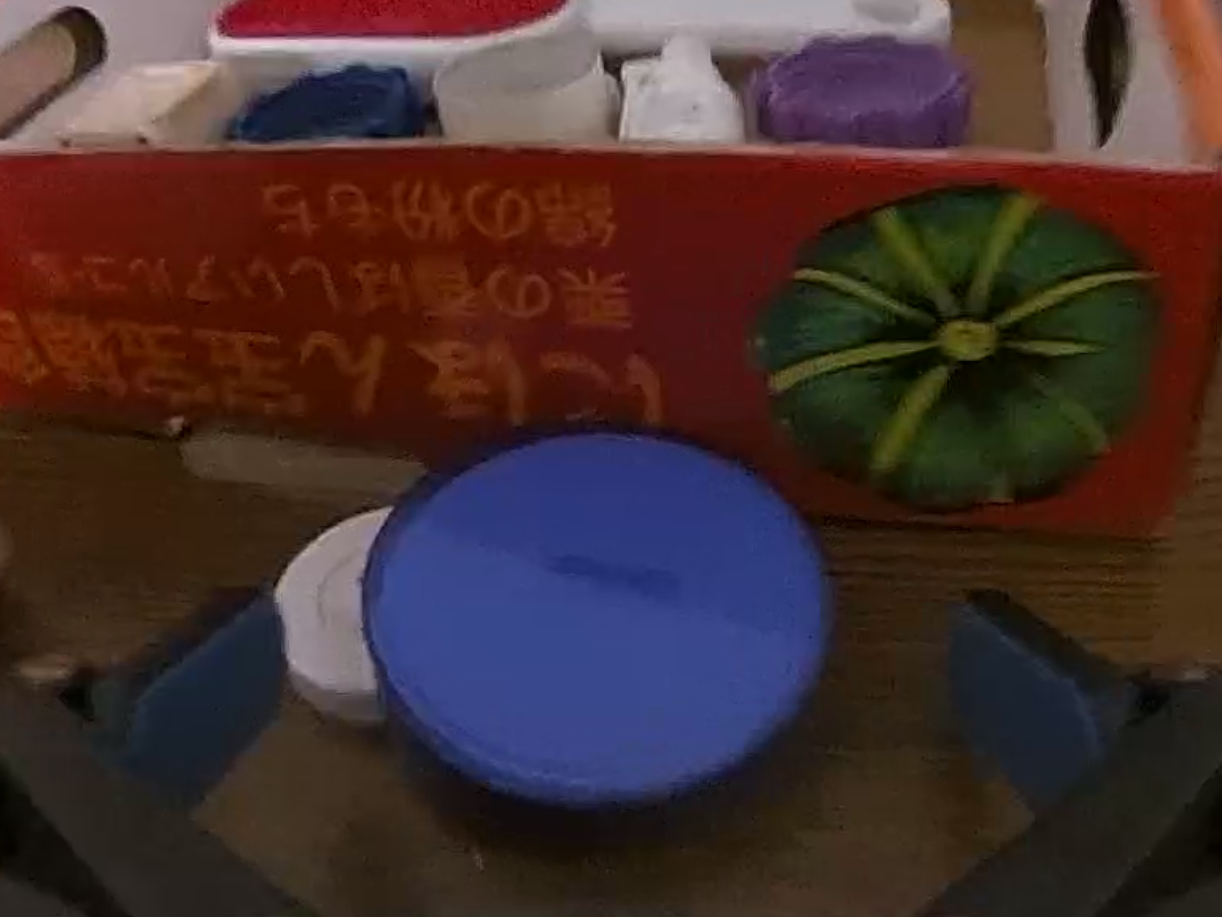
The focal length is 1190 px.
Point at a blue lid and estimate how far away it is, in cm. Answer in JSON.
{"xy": [595, 617], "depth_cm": 15.8}
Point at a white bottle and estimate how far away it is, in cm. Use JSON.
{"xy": [674, 100], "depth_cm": 26.3}
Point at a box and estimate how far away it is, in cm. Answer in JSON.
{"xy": [982, 336], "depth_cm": 16.0}
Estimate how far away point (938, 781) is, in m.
0.151
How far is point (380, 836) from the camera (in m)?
0.154
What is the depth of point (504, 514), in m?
0.172
